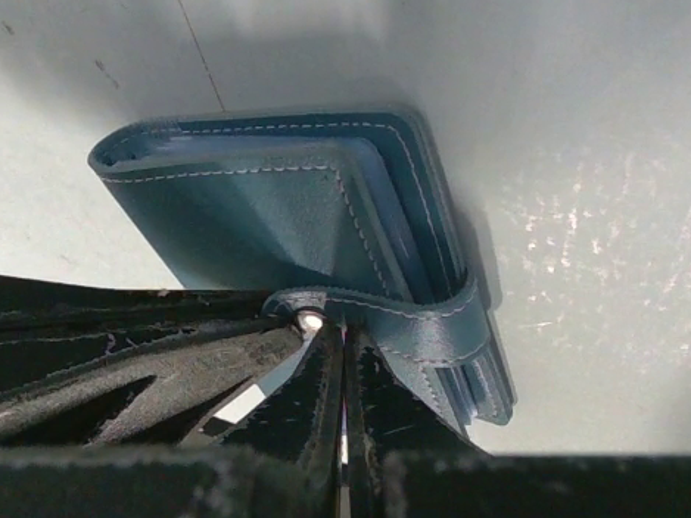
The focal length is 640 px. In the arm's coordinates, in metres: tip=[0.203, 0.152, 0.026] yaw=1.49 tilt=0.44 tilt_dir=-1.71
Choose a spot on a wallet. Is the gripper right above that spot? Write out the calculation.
Wallet: pixel (292, 203)
Where the gripper would land: (374, 285)
Error right in the image: about -0.013 m
Error up in the image: about 0.035 m
Image right, in the arm's axes = (cos(yaw), sin(yaw)) = (cos(1.49), sin(1.49)) = (0.081, 0.997)
Image up, in the arm's axes = (-sin(yaw), cos(yaw)) = (-0.997, 0.081)
Move = error right * image right + error up * image up = -0.013 * (0.081, 0.997) + 0.035 * (-0.997, 0.081) = (-0.036, -0.010) m
Goal = tip + move = (0.203, 0.152) + (-0.036, -0.010) = (0.167, 0.142) m
Distance to move = sqrt((-0.036)^2 + (-0.010)^2) = 0.037 m
Lined up (within 0.02 m)? 0.037 >= 0.02, so no
